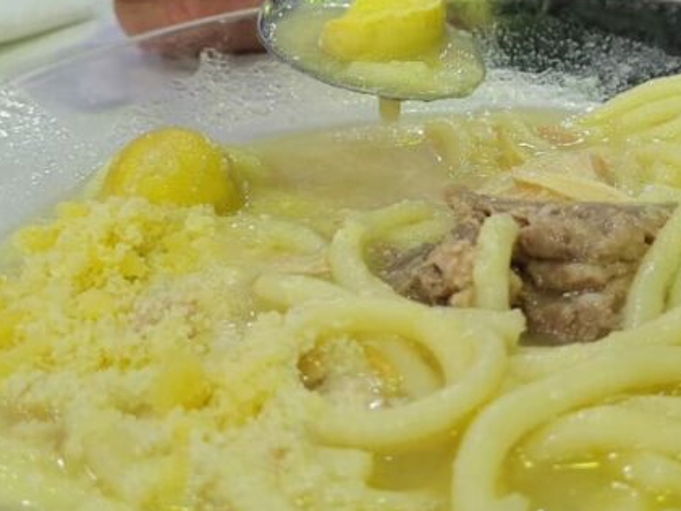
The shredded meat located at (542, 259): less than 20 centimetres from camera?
No

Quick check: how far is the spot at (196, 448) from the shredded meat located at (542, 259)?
The segment joining the spot at (196, 448) and the shredded meat located at (542, 259) has a length of 78 millimetres.

